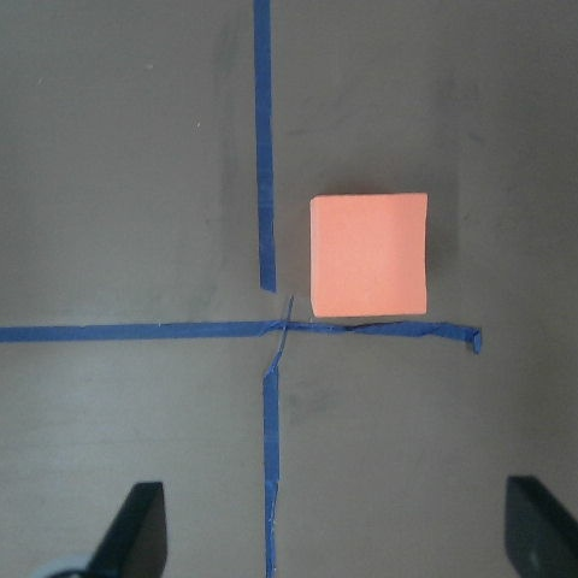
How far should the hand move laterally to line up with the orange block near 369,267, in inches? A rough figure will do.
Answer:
right: 1 inch
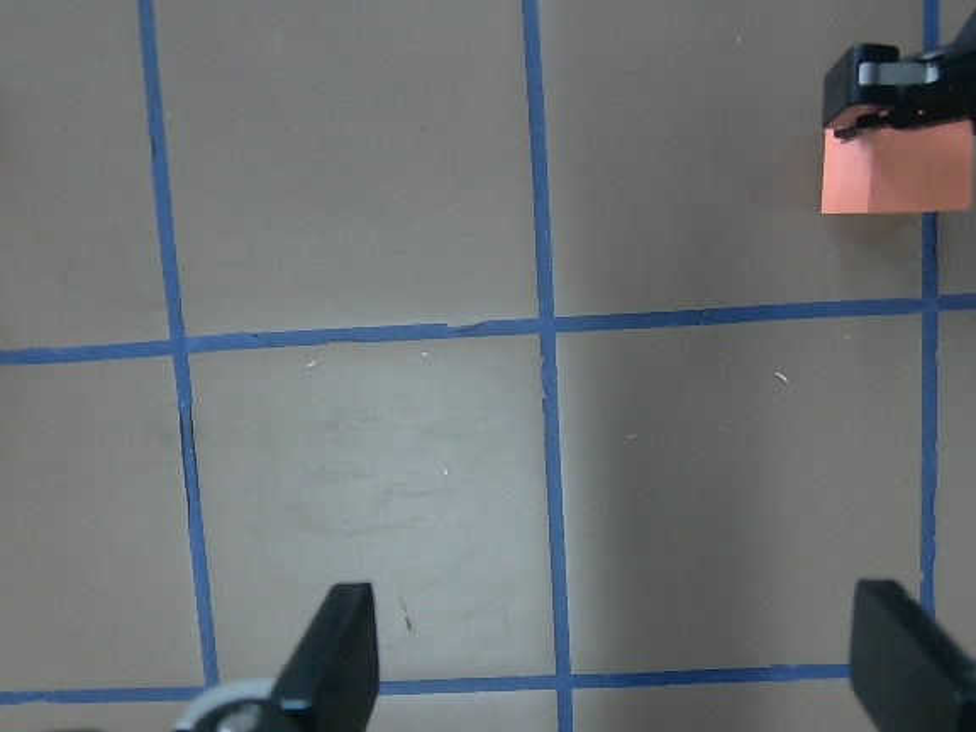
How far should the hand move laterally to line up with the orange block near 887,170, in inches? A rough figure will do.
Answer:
right: 6 inches
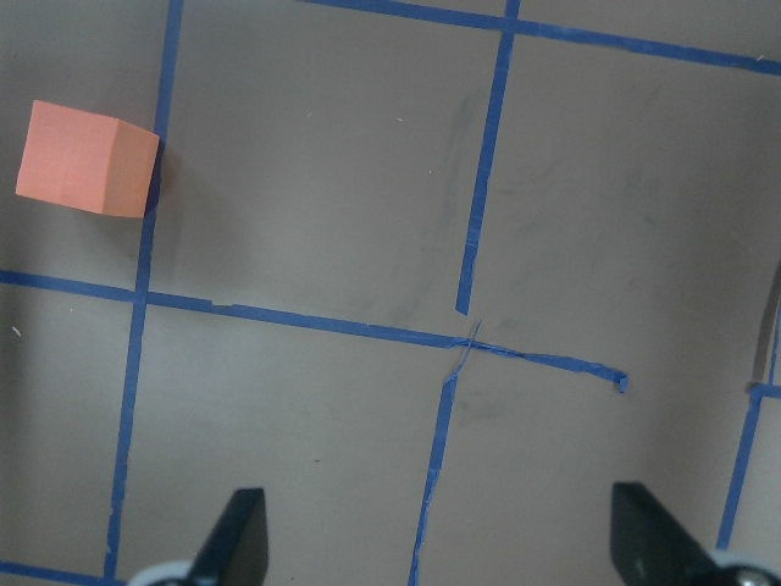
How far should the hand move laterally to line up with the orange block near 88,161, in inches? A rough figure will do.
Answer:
left: 8 inches
